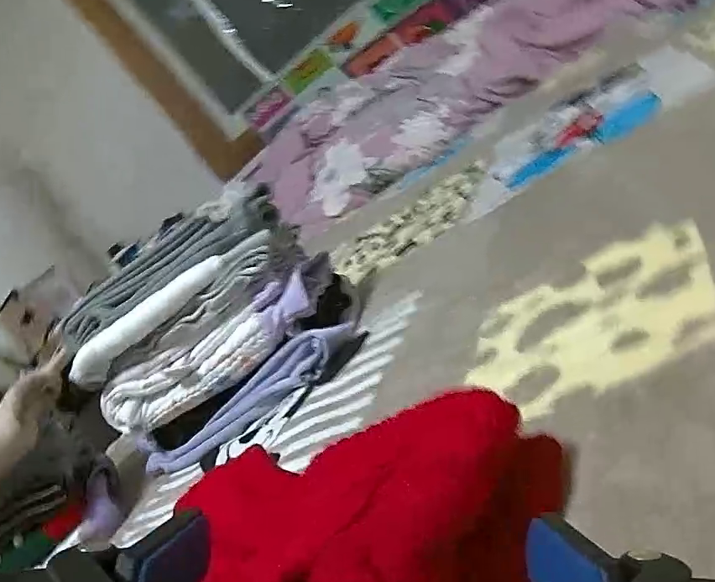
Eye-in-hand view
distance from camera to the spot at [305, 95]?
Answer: approximately 1.76 m
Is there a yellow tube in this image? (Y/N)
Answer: N
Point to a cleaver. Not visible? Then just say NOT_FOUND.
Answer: NOT_FOUND
